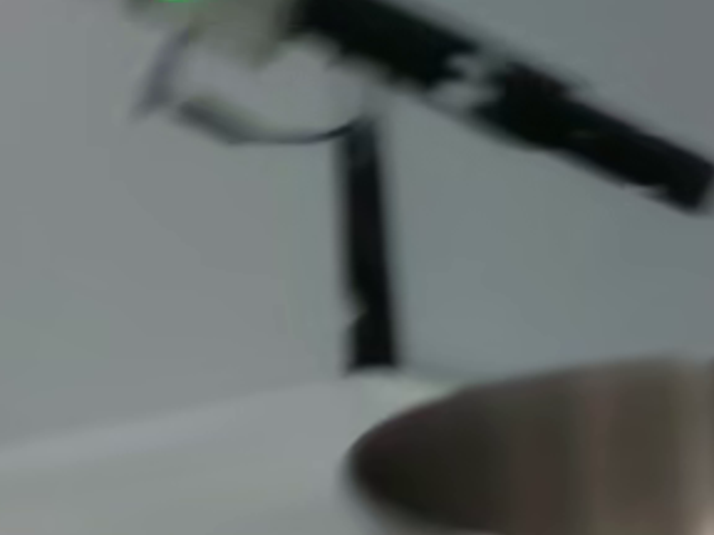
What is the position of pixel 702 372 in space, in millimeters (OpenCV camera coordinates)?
(113, 34, 501)

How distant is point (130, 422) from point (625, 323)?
1.029ft

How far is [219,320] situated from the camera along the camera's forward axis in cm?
97.8

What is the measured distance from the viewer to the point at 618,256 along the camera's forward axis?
0.849 meters

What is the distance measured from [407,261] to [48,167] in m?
0.261

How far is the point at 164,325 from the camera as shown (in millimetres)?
958

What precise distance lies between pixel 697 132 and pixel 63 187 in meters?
0.378

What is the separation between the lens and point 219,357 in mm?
981

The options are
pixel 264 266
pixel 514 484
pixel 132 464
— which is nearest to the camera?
pixel 514 484

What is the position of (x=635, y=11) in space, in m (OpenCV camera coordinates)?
(0.147, -0.136, 0.802)

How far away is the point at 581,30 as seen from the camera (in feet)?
2.757

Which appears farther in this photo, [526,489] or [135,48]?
[135,48]

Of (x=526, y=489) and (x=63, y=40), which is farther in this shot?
(x=63, y=40)

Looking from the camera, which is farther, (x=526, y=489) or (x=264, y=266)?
(x=264, y=266)

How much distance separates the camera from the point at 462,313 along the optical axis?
3.235 feet

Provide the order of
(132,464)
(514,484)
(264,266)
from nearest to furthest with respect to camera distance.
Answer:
1. (514,484)
2. (132,464)
3. (264,266)

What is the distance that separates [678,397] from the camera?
1.642 feet

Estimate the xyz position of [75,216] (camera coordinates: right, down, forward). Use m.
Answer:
(-0.173, -0.031, 0.917)

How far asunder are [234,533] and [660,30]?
33.8 centimetres

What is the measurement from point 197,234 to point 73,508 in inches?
9.78

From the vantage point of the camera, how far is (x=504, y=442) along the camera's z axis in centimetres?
48.4

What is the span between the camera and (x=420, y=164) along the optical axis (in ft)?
3.271

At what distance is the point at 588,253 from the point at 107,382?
0.310m
